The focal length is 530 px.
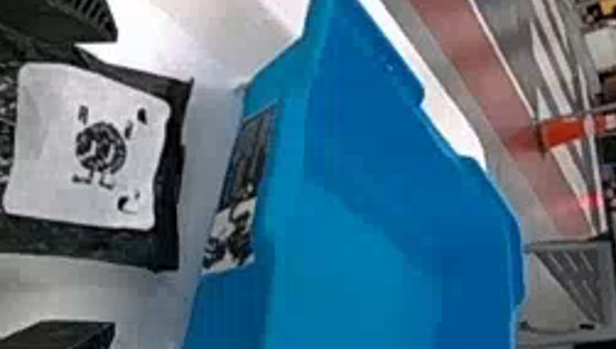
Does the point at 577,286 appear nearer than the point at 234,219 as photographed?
No

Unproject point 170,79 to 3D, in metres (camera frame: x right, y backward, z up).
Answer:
(-0.063, -0.243, 0.043)

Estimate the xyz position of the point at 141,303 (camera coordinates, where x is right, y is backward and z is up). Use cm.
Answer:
(-7.7, -24.3, -5.9)

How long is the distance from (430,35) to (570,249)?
1423 millimetres

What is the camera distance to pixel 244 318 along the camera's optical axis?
195 millimetres

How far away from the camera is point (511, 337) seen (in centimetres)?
44.0

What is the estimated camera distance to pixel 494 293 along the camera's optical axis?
46.2cm

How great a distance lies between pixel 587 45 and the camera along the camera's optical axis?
7.085 meters

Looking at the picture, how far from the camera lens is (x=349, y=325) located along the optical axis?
370mm

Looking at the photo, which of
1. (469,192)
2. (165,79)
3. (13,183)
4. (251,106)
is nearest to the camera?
(13,183)

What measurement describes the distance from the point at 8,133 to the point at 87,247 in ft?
0.170

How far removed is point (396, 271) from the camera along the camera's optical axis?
1.441 feet

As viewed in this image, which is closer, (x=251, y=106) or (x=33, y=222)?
(x=33, y=222)

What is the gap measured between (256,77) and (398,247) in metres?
0.212

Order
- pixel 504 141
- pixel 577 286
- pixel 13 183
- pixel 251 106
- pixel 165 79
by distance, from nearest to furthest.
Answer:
pixel 13 183
pixel 165 79
pixel 251 106
pixel 577 286
pixel 504 141

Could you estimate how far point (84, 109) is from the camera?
191 millimetres

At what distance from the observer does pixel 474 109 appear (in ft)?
11.213

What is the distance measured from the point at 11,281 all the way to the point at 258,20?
0.229 meters

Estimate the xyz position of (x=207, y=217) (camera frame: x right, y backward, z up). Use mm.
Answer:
(-53, -282, -23)

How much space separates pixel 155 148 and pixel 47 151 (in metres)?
0.050

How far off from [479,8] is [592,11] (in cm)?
470.5

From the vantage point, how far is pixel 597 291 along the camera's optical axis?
2.203 meters
